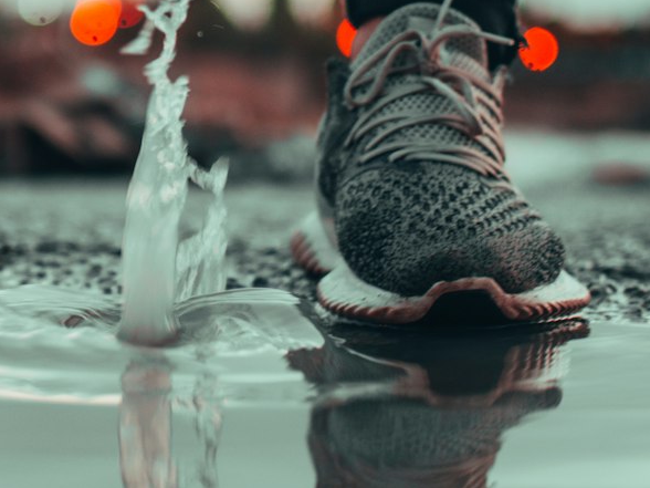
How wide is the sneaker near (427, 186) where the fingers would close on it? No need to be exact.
about 4 inches

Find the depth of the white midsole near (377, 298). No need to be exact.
about 36 inches

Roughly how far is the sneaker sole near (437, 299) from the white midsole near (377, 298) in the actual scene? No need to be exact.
about 1 inch

